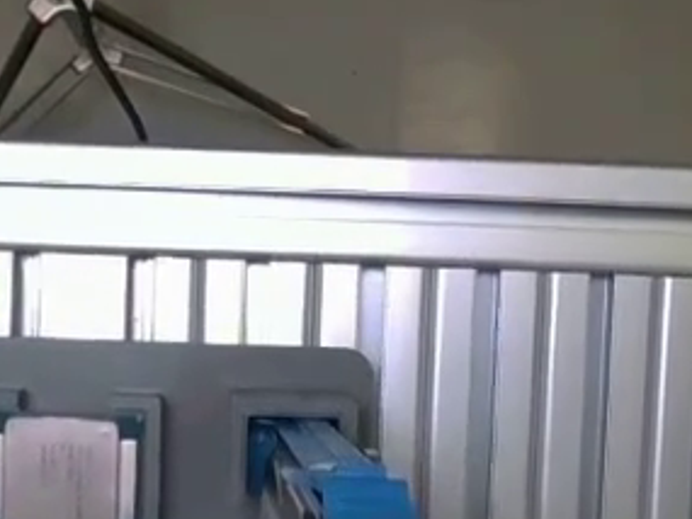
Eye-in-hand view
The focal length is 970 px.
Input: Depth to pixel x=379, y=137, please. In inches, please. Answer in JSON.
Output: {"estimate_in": 46.0}
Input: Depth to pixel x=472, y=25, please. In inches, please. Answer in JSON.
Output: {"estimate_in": 47.3}
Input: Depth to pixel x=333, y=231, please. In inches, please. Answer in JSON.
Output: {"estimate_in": 13.4}
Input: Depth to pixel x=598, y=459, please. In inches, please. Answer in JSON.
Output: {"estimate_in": 13.6}
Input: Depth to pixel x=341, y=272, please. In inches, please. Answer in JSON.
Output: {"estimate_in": 13.4}
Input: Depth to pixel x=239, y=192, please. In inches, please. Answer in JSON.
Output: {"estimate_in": 13.3}
